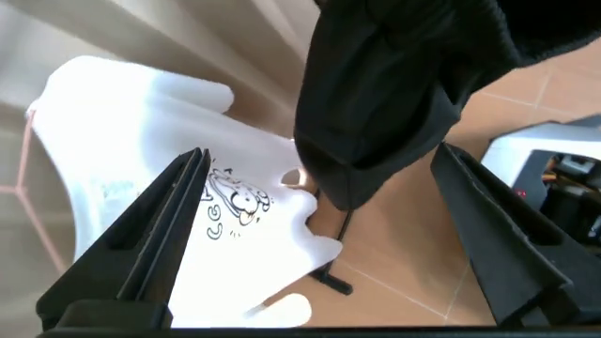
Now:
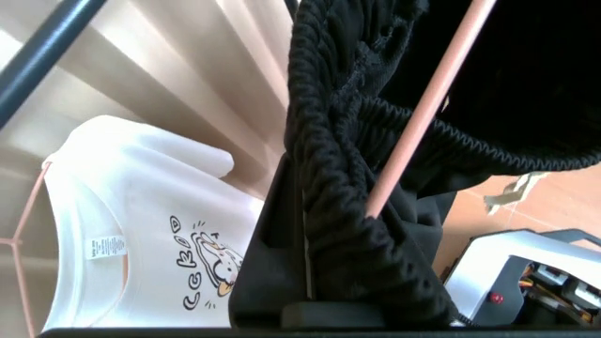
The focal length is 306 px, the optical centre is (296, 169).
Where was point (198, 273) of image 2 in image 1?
[216, 205]
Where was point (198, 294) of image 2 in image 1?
[220, 225]
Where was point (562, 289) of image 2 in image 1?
[589, 177]
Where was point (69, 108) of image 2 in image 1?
[45, 56]
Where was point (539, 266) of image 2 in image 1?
[564, 157]
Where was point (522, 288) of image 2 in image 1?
[545, 182]
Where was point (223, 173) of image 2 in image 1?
[224, 107]
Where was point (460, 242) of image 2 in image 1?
[479, 147]
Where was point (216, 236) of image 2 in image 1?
[230, 171]
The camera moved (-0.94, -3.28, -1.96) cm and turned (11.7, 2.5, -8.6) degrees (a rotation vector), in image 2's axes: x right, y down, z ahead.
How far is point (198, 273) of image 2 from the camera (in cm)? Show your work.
In image 1: (216, 205)
Lens distortion: small
Corrected for the turn = (216, 205) rotated by (-11.7, -2.5, 8.6) degrees = (188, 257)
Shift in y = 257 − 273 = -16 px
Pixels from centre = 257 − 169 = 88 px
Depth = (focal length × move down − pixels from centre × move ahead) / shift = (306 × (-3.28) − 88 × (-1.96)) / (-16) = (-1003.68 − (-172.48)) / (-16) = -831.2 / (-16) = 52.0 cm
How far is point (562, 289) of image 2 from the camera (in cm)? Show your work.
In image 1: (589, 177)
Lens distortion: small
Corrected for the turn = (589, 177) rotated by (-11.7, -2.5, 8.6) degrees = (567, 282)
Shift in y = 282 − 289 = -7 px, too small to triangulate
Estimated depth ≈ 89.7 cm
